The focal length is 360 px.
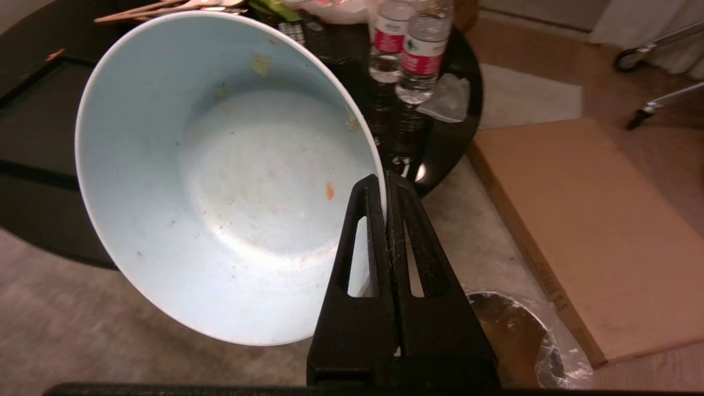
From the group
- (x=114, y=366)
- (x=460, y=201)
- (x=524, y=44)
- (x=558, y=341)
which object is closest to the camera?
(x=558, y=341)

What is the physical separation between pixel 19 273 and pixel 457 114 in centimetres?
105.5

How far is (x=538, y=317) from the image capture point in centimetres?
55.1

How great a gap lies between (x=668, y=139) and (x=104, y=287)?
195.5 centimetres

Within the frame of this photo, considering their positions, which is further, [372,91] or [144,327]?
[144,327]

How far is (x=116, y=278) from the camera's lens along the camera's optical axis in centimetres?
86.2

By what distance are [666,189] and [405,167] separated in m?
1.220

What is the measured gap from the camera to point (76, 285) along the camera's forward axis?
32.95 inches

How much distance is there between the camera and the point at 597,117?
1.429 metres

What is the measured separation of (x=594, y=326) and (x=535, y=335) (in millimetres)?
373

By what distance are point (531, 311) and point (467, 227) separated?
0.465m

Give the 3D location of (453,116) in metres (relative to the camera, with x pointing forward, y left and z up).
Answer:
(0.589, -0.166, 0.140)

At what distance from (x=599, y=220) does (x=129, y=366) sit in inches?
47.70

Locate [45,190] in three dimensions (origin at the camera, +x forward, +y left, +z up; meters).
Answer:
(0.443, 0.388, 0.013)

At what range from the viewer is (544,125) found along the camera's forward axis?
1216 mm

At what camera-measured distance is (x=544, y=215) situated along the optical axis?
97.7cm

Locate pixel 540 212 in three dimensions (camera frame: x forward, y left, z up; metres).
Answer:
(0.982, -0.521, -0.033)

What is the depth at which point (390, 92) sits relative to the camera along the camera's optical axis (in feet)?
2.084

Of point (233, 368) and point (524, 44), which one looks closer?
point (233, 368)

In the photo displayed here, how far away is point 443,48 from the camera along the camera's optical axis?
548mm

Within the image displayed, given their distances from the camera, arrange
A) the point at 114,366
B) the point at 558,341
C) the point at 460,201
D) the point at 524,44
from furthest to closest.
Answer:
the point at 524,44 > the point at 460,201 > the point at 114,366 > the point at 558,341

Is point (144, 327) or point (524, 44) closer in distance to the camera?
point (144, 327)

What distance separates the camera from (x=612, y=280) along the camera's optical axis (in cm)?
86.6
